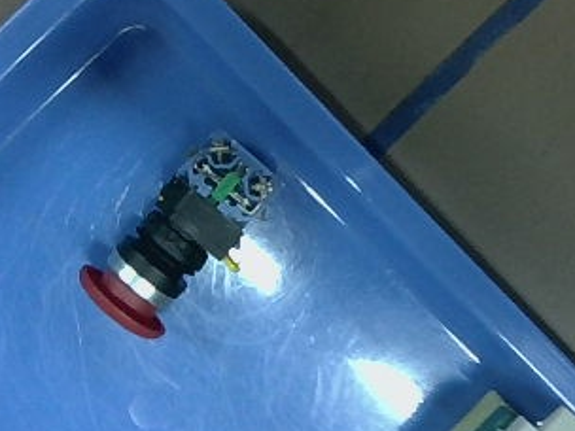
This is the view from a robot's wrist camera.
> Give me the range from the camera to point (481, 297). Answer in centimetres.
approx. 31.1 cm
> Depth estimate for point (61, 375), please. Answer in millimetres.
approx. 322 mm
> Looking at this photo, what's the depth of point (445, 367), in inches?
approx. 13.3 in
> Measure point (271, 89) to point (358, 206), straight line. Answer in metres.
approx. 0.055 m
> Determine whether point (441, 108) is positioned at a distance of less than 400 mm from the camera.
yes
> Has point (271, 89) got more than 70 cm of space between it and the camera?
no
